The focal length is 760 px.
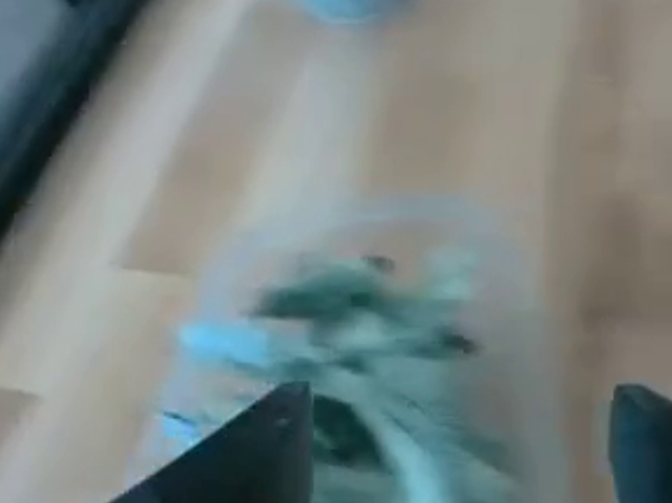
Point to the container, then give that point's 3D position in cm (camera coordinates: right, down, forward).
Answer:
(389, 419), at (1.3, 4.0, 18.0)

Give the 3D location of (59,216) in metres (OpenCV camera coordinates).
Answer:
(-0.113, -0.014, 0.322)

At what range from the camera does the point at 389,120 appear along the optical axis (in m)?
0.310

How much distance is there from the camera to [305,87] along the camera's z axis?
33.4 centimetres

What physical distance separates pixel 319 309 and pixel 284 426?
114mm

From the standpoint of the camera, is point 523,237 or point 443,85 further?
point 443,85

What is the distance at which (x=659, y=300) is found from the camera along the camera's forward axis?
0.757 ft

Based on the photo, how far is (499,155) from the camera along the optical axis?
0.931 ft

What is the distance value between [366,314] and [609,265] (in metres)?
0.093

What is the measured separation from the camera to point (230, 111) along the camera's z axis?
1.105ft

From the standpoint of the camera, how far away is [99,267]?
29.9 cm

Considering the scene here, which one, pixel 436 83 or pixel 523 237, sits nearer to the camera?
pixel 523 237

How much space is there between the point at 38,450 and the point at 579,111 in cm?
22.9

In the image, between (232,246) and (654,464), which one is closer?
(654,464)

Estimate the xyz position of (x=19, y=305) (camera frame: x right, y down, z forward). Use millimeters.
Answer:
(-119, 21, 297)

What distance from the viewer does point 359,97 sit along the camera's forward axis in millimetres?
323

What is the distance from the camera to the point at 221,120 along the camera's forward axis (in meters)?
0.334

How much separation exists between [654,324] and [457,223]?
0.077 m
